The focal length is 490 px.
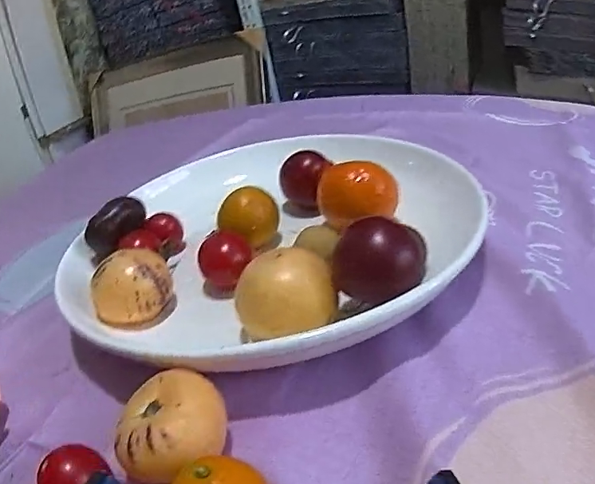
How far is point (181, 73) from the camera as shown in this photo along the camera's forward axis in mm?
1411

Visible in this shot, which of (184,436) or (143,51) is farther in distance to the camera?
(143,51)

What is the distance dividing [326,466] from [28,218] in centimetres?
49.2

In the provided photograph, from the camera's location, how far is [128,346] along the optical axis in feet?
0.64

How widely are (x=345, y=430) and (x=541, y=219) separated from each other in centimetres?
21.2

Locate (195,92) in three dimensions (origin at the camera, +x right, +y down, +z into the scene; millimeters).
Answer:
(-296, -462, 1418)

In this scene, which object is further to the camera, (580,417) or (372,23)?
(372,23)

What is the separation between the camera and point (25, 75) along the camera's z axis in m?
1.37

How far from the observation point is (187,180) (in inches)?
15.20

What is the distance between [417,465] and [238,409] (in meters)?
0.08

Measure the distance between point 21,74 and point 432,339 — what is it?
5.280ft

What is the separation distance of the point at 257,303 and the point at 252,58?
4.109ft

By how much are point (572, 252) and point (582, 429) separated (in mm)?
136

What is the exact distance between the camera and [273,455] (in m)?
0.18

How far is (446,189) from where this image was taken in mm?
300

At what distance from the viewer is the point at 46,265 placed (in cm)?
38.3

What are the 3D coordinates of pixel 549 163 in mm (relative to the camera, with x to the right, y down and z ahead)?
(217, -78, 385)

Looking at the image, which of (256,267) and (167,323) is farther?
(167,323)

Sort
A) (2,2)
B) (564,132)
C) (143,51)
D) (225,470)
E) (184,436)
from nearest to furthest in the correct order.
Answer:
(225,470) → (184,436) → (564,132) → (2,2) → (143,51)

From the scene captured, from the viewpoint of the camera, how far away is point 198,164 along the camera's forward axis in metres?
0.39

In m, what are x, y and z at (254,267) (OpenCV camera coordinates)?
(-0.019, 0.011, 0.217)

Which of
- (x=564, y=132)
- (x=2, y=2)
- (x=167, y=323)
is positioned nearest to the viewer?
(x=167, y=323)

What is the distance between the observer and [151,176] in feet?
1.72
